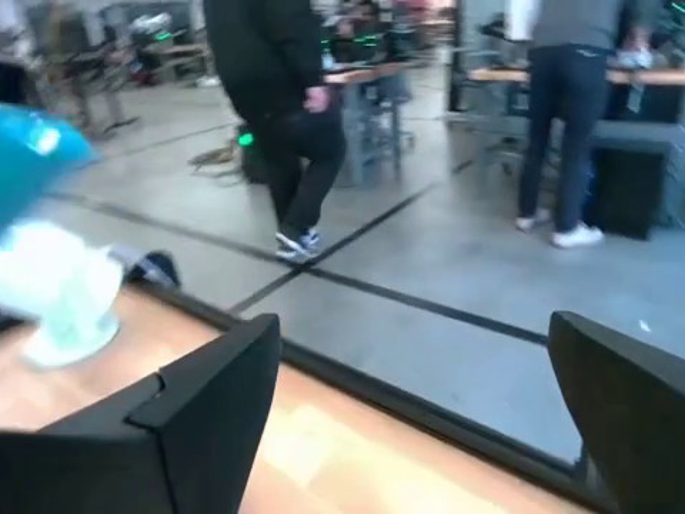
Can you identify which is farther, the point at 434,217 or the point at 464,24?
the point at 464,24

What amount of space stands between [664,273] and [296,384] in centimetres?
226.2

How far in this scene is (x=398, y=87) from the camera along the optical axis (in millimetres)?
3714

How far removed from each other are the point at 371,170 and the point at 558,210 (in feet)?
6.13

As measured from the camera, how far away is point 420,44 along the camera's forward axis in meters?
5.72

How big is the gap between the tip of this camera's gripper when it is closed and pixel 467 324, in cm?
190.9

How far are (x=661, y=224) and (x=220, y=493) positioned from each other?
3.06m

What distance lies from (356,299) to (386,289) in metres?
0.16

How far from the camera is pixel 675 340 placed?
5.545 feet

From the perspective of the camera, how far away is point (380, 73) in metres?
3.45

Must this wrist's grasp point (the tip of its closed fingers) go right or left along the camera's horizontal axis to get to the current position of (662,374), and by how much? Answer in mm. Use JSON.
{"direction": "right", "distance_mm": 32}

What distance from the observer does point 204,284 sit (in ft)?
8.21

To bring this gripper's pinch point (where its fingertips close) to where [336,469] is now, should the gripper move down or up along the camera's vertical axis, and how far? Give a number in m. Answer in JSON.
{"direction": "down", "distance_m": 0.163}

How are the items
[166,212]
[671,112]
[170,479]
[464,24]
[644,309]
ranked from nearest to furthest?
[170,479], [644,309], [671,112], [166,212], [464,24]

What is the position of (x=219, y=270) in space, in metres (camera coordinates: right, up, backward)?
(-0.677, -0.074, -2.619)

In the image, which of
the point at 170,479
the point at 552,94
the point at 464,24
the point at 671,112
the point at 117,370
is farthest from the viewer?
the point at 464,24

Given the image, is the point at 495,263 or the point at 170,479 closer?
the point at 170,479

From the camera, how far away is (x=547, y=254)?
239.1 centimetres

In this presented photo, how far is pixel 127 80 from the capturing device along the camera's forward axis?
5859mm

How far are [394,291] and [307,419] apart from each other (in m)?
1.80

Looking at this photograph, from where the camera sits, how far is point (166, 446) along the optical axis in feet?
0.20

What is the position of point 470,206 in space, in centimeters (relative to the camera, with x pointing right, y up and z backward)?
(86.6, 34.3, -307.0)

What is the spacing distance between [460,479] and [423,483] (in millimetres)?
31

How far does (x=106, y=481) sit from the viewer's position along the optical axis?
0.05 meters

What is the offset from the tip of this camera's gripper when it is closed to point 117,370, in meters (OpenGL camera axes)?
(-0.277, -0.113, -0.444)

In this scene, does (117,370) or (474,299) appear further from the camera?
(474,299)

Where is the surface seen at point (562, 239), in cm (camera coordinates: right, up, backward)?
(119.8, 9.8, -242.5)
